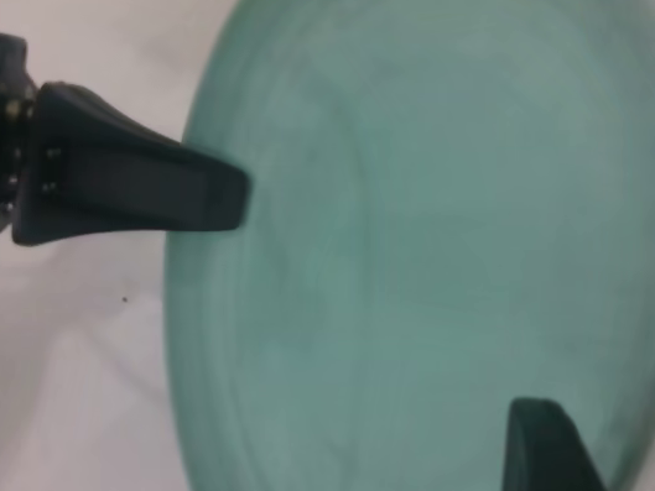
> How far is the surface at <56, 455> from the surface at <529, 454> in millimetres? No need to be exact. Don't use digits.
four hundred two millimetres
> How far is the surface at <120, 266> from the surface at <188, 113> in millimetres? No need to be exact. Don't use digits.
one hundred three millimetres
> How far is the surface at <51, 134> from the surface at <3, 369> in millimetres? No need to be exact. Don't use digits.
two hundred seventy millimetres
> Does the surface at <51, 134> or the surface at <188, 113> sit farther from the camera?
the surface at <188, 113>
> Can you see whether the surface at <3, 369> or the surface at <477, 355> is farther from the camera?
the surface at <3, 369>
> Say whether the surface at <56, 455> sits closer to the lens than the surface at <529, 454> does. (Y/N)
N
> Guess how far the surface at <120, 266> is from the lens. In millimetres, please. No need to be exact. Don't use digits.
four hundred sixty-three millimetres
